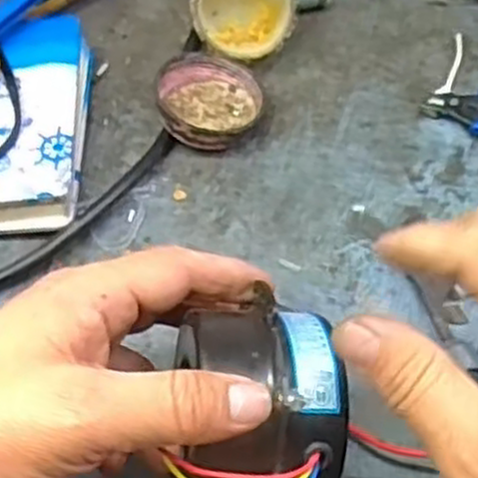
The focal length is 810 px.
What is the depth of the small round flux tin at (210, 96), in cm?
47.4
